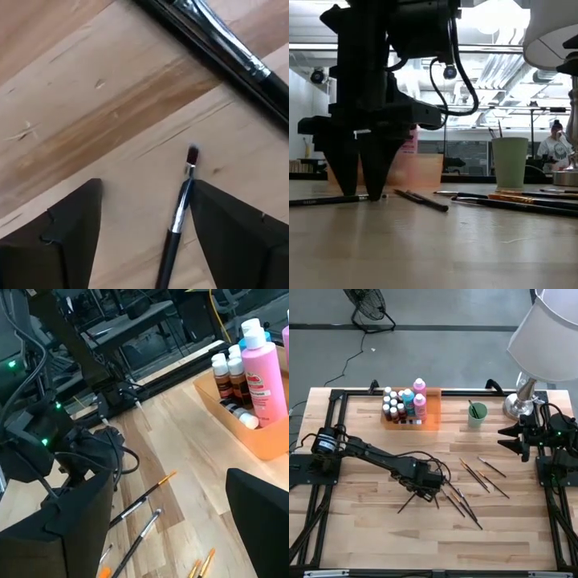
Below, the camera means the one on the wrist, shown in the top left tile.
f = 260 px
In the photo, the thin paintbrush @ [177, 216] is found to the right of the gripper.
